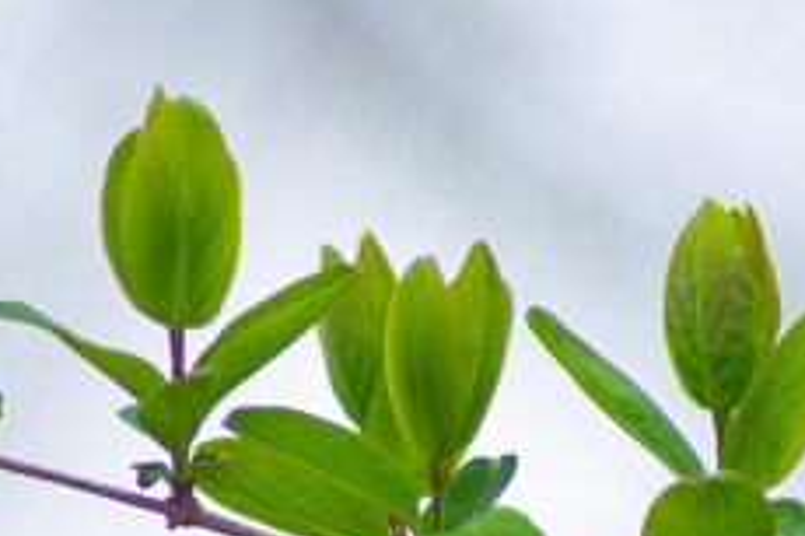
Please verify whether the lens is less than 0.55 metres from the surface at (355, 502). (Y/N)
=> Y
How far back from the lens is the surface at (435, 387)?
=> Approximately 38.9 centimetres
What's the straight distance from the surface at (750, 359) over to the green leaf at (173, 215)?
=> Approximately 5.6 centimetres
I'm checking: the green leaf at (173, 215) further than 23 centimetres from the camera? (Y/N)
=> Y
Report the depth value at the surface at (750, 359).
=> Approximately 39.2 centimetres
